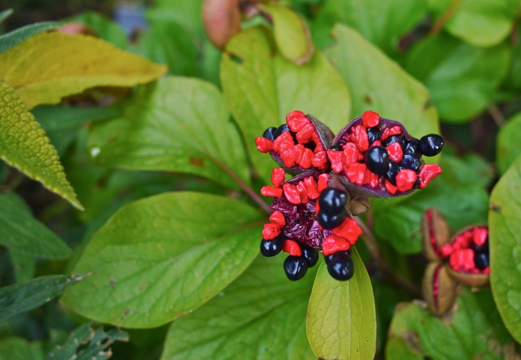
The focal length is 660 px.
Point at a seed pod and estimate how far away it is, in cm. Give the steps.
Pixel: (438, 288)
Endpoints: (434, 261), (442, 314)
Span in the image = √((442 - 434)² + (314 - 261)²) = 54 px
True span ≈ 2.5 cm
Depth = focal length · true span / span in the image = 660 · 2.5 / 54 = 30.6 cm
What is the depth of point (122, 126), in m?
0.35
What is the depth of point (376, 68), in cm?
34.3
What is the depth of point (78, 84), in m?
0.32
